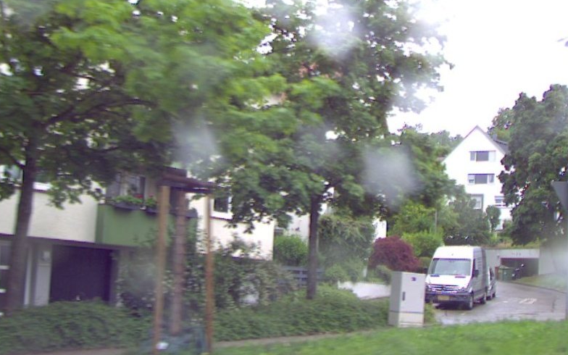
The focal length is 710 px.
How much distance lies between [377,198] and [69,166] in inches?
318

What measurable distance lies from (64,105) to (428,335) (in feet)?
22.2

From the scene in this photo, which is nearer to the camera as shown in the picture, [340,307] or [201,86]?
[201,86]

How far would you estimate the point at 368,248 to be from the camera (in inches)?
1439

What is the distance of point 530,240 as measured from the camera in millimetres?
66541

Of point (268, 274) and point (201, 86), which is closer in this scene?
point (201, 86)

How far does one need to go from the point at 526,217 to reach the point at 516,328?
50.1 m

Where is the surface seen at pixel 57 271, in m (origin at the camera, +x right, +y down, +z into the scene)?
(-6.62, 2.61, 20.21)

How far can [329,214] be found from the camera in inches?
1211

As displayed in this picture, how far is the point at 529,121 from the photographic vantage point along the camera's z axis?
62.8 metres

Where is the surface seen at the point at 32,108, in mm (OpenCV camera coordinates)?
(-3808, -1007, 10633)

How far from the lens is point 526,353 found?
8257 mm

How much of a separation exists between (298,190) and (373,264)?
68.1 feet

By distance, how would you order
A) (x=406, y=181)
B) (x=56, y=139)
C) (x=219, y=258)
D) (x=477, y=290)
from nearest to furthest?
(x=56, y=139)
(x=219, y=258)
(x=406, y=181)
(x=477, y=290)

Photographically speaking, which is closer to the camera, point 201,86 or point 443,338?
point 201,86

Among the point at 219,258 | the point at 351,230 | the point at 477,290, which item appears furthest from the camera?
the point at 477,290

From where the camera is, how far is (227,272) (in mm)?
14835

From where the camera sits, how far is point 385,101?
17198mm

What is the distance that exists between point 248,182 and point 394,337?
5868 millimetres

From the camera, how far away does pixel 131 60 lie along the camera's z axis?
7647 mm

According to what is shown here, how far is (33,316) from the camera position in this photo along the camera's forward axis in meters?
11.1

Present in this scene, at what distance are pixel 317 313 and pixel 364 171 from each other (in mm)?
3416

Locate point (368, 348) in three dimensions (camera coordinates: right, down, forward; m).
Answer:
(0.97, 1.91, 8.28)
